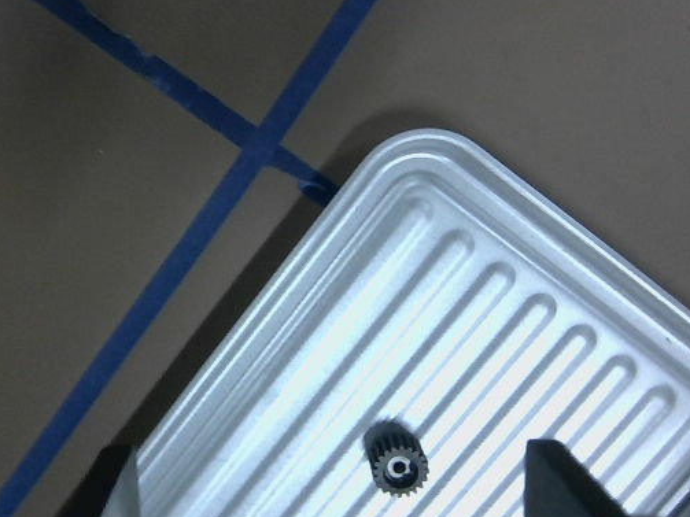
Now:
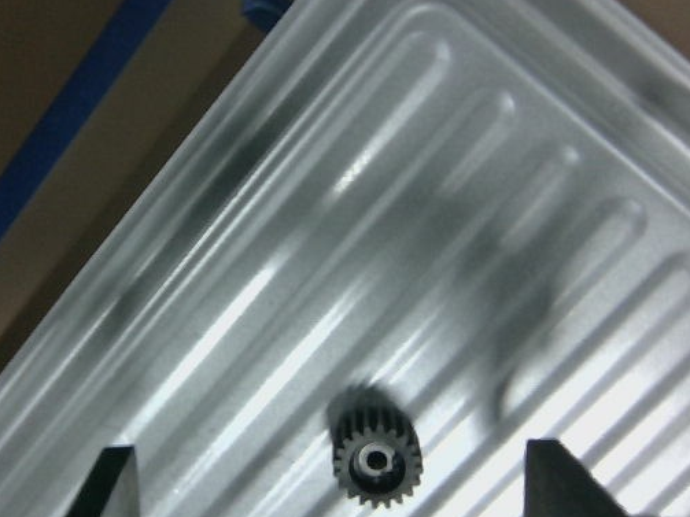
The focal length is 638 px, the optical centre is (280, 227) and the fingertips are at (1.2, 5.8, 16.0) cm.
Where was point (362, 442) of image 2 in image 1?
[390, 457]
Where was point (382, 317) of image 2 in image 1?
[396, 376]
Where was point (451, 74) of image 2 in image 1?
[433, 223]
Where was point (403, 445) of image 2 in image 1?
[416, 456]
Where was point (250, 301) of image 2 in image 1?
[310, 371]
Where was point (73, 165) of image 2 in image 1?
[187, 288]
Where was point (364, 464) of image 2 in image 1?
[391, 470]
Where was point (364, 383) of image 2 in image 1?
[387, 418]
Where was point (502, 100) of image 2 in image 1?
[465, 238]
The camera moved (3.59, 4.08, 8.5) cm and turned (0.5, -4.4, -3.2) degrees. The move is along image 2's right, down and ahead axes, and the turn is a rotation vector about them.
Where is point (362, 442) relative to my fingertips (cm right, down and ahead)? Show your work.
In image 1: (390, 457)
Lens distortion: small
Without the rotation = (390, 457) rotated by (-0.5, 4.4, 3.2) degrees = (428, 474)
Disparity in x = 428 - 362 = 66 px
Pixels from centre = 428 - 280 = 148 px
Depth = (focal length * move right - pixels from centre * move ahead) / disparity = (638 * 3.59 - 148 * 8.5) / 66 = (2290.42 - 1258) / 66 = 1032.42 / 66 = 15.6 cm
Right of the camera = (x - centre x) * depth / focal length = (362 - 280) * 15.6 / 638 = 2.0 cm
Down from the camera = (y - centre y) * depth / focal length = (442 - 227) * 15.6 / 638 = 5.3 cm
From the fingertips = (right, down, depth) - fingertips = (2.0, 5.3, 15.6) - (1.2, 5.8, 16.0) = (0.8, -0.5, -0.4) cm
If I closed now, would that point be between the fingertips? yes
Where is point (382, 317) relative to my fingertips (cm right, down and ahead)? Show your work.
In image 1: (396, 376)
Lens distortion: small
Without the rotation = (396, 376) rotated by (-0.5, 4.4, 3.2) degrees = (439, 392)
Disparity in y = 392 - 317 = 75 px
Pixels from centre = 392 - 227 = 165 px
Depth = (focal length * move down - pixels from centre * move ahead) / disparity = (638 * 4.08 - 165 * 8.5) / 75 = (2603.04 - 1402.5) / 75 = 1200.54 / 75 = 16.0 cm
Right of the camera = (x - centre x) * depth / focal length = (382 - 280) * 16.0 / 638 = 2.6 cm
Down from the camera = (y - centre y) * depth / focal length = (317 - 227) * 16.0 / 638 = 2.3 cm
From the fingertips = (right, down, depth) - fingertips = (2.6, 2.3, 16.0) - (1.2, 5.8, 16.0) = (1.4, -3.5, 0.0) cm
If I closed now, would that point be between the fingertips? no
